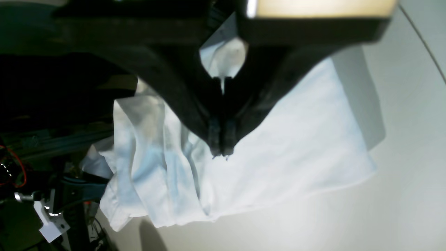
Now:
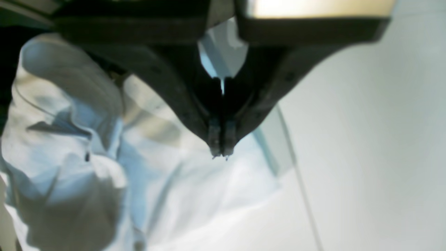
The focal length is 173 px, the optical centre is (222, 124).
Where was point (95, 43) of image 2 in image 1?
on the gripper
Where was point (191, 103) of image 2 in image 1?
on the gripper
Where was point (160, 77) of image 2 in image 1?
on the gripper
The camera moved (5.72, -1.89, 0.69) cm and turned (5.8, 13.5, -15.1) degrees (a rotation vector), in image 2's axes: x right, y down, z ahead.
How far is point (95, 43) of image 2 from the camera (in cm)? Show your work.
Same point in image 1: it moves with the camera, so can't triangulate
Depth by eye ≈ 4.6 cm
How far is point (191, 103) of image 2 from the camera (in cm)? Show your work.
Same point in image 1: it moves with the camera, so can't triangulate
Depth by eye ≈ 7.5 cm
